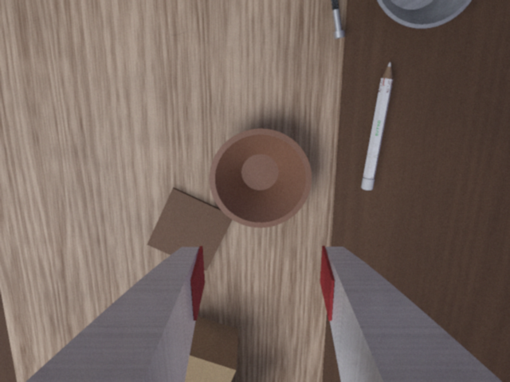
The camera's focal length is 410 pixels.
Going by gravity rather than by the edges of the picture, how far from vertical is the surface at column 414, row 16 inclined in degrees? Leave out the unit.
30
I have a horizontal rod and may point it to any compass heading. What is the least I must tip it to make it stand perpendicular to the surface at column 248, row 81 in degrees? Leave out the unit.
90
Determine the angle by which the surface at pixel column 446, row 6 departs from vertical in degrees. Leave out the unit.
29
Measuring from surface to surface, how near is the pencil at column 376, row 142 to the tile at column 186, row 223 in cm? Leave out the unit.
11.3
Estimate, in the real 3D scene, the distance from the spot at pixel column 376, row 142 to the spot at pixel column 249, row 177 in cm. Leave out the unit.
11.0
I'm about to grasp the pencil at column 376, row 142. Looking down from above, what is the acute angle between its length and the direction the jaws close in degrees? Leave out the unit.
84
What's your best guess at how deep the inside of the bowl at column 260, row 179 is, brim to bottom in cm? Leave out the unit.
2.6
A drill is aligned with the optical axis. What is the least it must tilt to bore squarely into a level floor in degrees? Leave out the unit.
16
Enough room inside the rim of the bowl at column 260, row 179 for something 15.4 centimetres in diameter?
no
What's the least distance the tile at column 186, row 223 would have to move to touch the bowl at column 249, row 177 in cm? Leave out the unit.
1.9
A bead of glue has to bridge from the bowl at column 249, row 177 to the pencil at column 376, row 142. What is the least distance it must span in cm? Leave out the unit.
5.3
